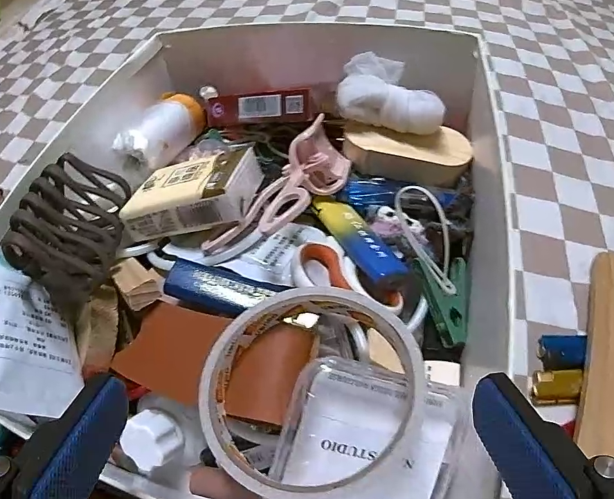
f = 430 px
camera-to-wooden stick at 609,369 distance:
20 cm.
Distance (the spot at 45,17, the wooden stick at 609,369):
100 cm.
the spot at 432,100 depth value:
26 cm.
farther target (the spot at 45,17, the spot at 390,432):
The spot at 45,17.
the spot at 168,138 depth value:
28 cm.
